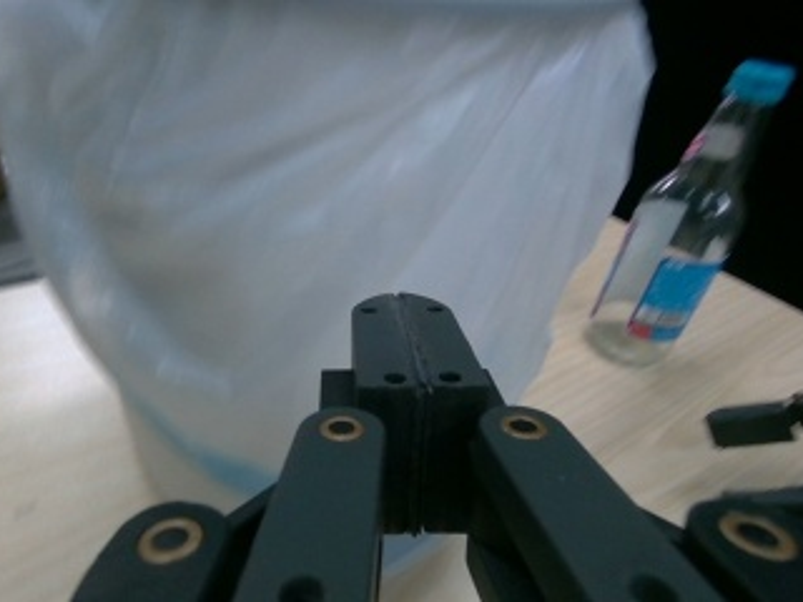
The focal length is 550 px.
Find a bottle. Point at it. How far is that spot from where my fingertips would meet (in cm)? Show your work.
Where the fingertips would meet: at (400, 337), depth ≈ 11.4 cm
Bottle: at (683, 227), depth ≈ 35.3 cm
Forward = object depth - fingertip depth = 35.3 - 11.4 = 23.9 cm
Right of the fingertips ≈ 20.5 cm
Down from the fingertips ≈ -5.6 cm
Total distance = √(forward² + right² + down²) = √(23.9² + 20.5² + (-5.6)²) = 32.0 cm
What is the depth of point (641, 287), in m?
0.381
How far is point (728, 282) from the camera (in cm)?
54.0
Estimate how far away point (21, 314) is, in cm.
37.6
